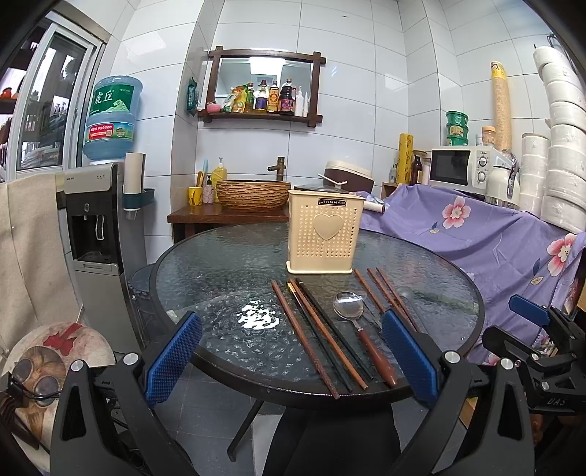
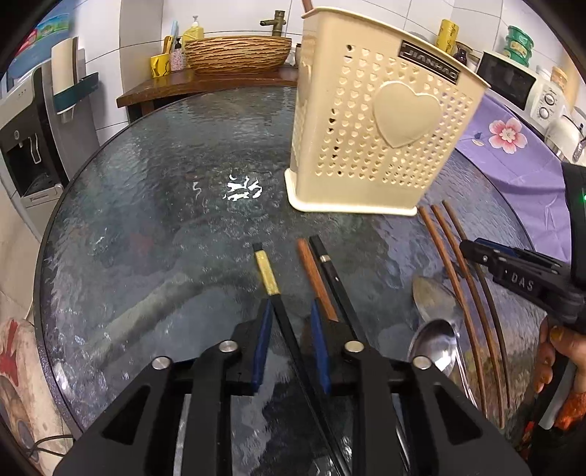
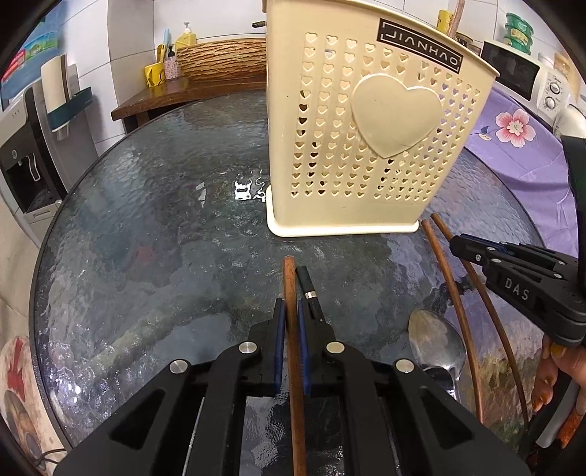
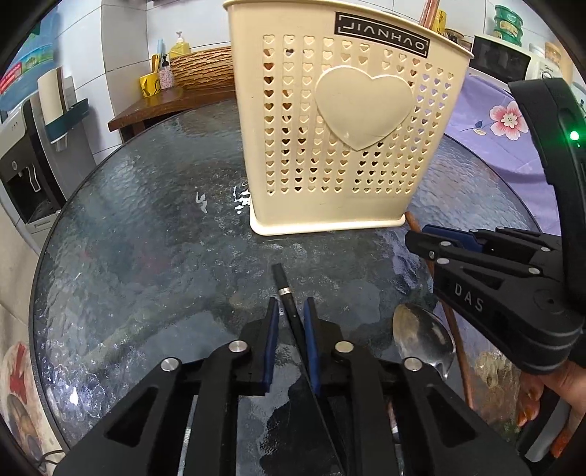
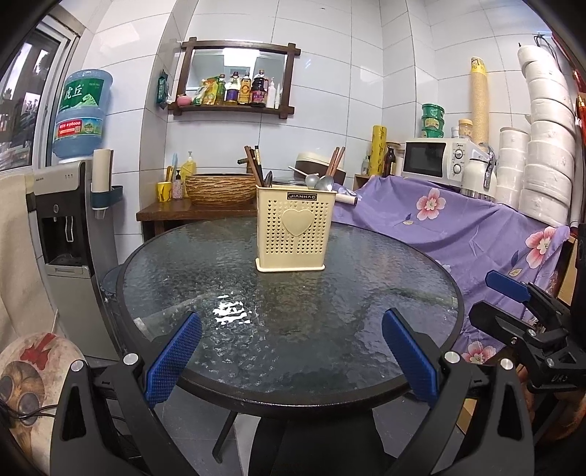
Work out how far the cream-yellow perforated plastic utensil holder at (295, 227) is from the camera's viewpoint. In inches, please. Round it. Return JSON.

{"value_in": 16}

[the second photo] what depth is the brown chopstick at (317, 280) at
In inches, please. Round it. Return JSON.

{"value_in": 6}

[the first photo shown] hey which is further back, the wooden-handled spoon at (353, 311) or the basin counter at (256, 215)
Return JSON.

{"value": "basin counter"}

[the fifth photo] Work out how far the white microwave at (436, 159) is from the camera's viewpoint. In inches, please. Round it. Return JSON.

{"value_in": 36}

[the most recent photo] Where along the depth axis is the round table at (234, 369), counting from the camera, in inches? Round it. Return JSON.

{"value_in": 8}

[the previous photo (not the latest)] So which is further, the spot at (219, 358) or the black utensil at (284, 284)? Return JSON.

{"value": "black utensil at (284, 284)"}

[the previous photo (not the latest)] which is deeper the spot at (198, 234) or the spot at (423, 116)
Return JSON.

{"value": "spot at (198, 234)"}

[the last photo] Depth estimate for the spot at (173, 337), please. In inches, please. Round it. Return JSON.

{"value_in": 3}

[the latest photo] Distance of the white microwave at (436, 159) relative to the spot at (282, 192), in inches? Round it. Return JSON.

{"value_in": 39}

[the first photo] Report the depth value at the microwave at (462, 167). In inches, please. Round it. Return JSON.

{"value_in": 33}

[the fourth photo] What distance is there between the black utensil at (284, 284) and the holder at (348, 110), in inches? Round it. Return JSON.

{"value_in": 4}

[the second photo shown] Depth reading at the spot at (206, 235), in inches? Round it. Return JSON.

{"value_in": 6}

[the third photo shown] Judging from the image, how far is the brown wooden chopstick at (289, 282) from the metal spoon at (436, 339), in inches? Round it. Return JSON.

{"value_in": 4}

